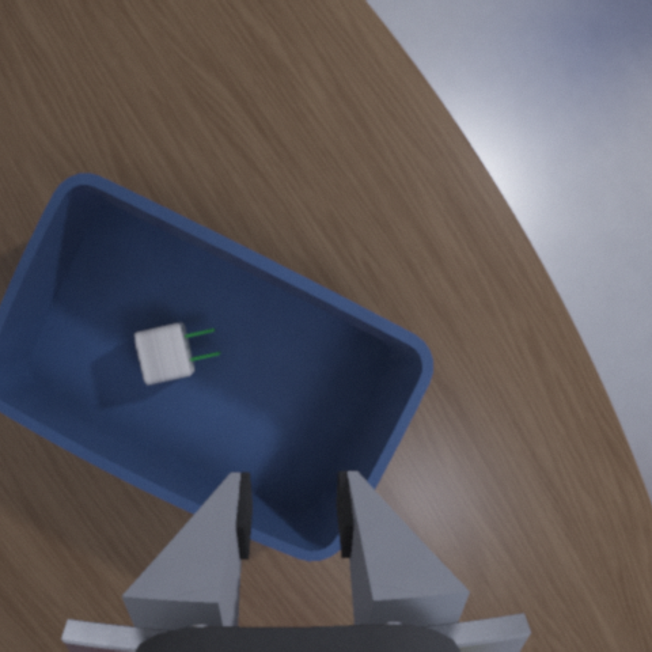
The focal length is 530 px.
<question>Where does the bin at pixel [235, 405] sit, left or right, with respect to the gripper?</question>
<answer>My answer: left.</answer>
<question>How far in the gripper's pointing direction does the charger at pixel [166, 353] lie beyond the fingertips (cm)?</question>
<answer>Close to 12.7 cm.</answer>
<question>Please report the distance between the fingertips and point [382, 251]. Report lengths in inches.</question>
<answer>Estimated at 7.6 in.</answer>
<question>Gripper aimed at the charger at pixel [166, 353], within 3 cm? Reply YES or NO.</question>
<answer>NO</answer>
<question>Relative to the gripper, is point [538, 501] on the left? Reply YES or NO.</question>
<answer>NO</answer>
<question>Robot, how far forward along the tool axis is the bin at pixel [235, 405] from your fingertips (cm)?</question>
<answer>About 14.0 cm along the axis.</answer>
